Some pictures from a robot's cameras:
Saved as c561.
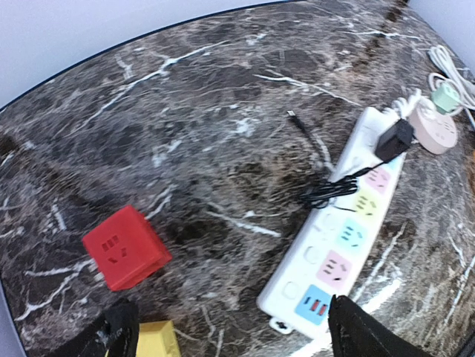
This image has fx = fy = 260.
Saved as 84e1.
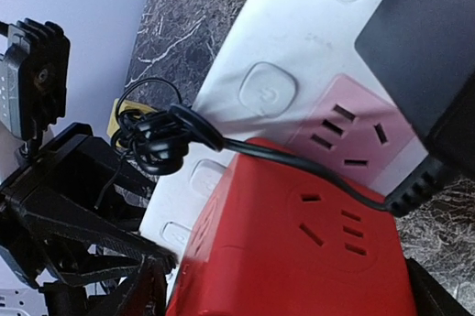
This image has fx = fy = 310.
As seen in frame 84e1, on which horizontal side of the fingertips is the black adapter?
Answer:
Right
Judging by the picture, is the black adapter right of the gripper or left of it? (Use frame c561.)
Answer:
Right
